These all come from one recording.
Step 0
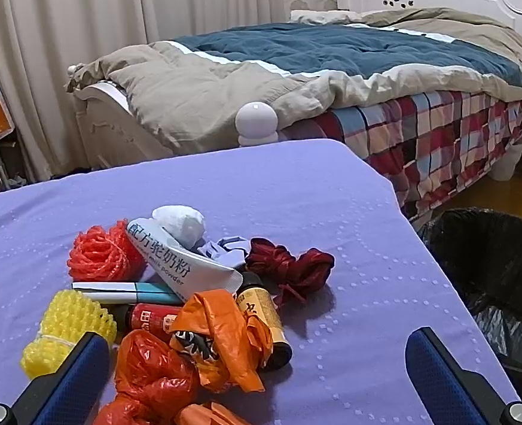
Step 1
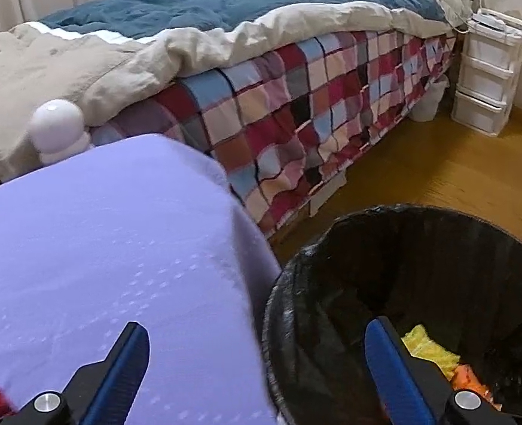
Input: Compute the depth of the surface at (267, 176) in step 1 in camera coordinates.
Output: The camera is separated from the surface at (267, 176) in step 1 by 25.8 inches.
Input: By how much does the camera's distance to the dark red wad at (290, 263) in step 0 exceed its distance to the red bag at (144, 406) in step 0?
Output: Subtracting the depth of the red bag at (144, 406) in step 0 from that of the dark red wad at (290, 263) in step 0 gives 3.4 inches.
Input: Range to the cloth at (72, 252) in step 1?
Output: Along the camera's viewing axis, the cloth at (72, 252) in step 1 is 8.4 inches out.
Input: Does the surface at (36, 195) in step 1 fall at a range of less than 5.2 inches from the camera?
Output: no
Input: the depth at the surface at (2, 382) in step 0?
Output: The z-distance from the camera to the surface at (2, 382) in step 0 is 7.5 inches.
